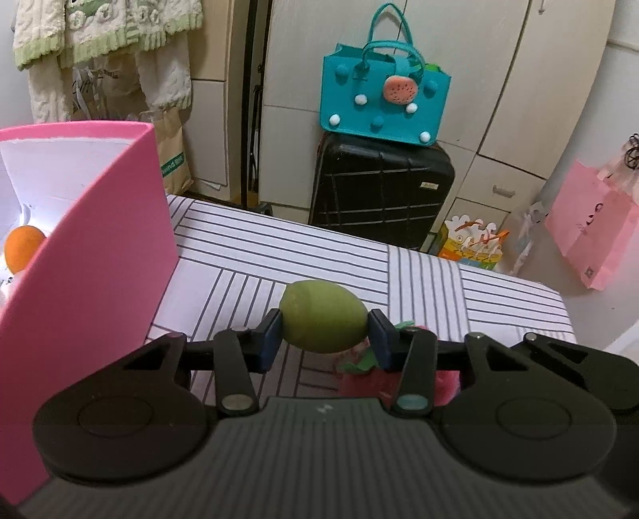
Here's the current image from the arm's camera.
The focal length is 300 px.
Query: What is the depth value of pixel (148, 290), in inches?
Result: 6.1
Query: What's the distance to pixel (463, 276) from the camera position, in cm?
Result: 24.1
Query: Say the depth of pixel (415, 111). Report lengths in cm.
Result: 60.9
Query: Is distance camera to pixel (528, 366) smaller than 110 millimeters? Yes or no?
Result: Yes
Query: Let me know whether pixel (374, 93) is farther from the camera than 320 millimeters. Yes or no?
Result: Yes
